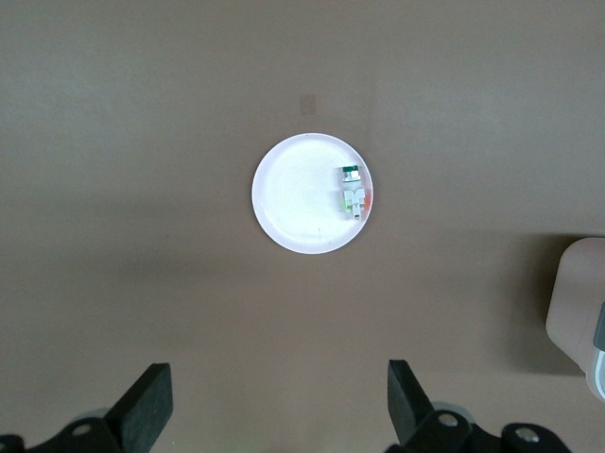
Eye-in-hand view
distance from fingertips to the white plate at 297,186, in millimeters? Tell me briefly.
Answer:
From the fingertips, the distance to the white plate at 297,186 comes to 426mm.
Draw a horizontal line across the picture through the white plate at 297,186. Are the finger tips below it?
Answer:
Yes.
